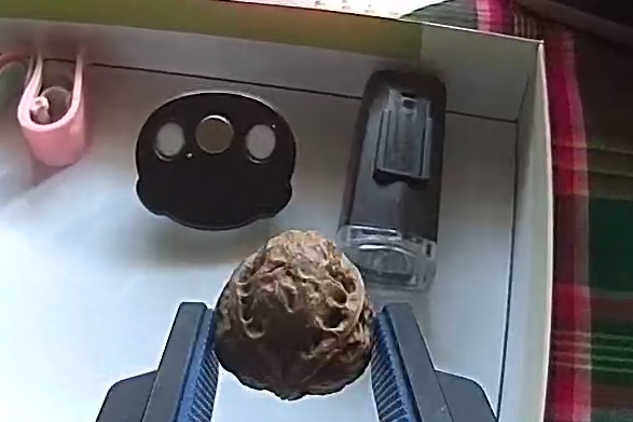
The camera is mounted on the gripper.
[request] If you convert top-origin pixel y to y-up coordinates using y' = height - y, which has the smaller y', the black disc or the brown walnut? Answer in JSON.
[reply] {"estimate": "the brown walnut"}
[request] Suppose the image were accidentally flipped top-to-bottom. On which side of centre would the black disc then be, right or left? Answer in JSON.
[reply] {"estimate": "left"}
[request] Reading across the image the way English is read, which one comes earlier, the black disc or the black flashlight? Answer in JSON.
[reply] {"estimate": "the black disc"}
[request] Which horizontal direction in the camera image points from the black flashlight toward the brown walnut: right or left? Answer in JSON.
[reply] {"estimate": "left"}
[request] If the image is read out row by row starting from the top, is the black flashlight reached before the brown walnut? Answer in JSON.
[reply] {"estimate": "yes"}
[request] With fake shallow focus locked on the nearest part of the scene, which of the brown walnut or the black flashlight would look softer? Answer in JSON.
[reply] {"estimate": "the black flashlight"}
